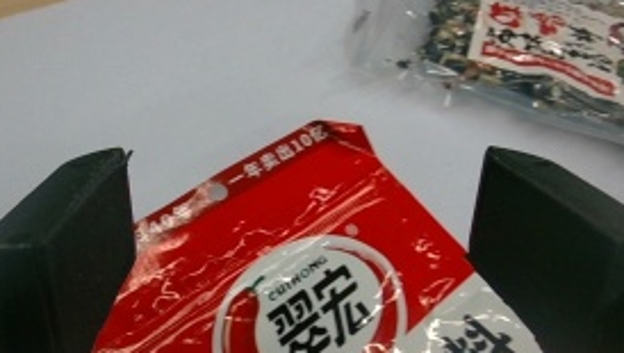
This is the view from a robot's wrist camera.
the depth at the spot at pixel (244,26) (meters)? 0.311 m.
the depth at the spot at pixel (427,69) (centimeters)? 28.9 cm.
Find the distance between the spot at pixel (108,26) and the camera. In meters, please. 0.291 m.
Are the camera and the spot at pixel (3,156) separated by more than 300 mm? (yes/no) No.
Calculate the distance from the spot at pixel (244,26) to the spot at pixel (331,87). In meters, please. 0.072 m.
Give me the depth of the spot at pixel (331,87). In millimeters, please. 288 mm.
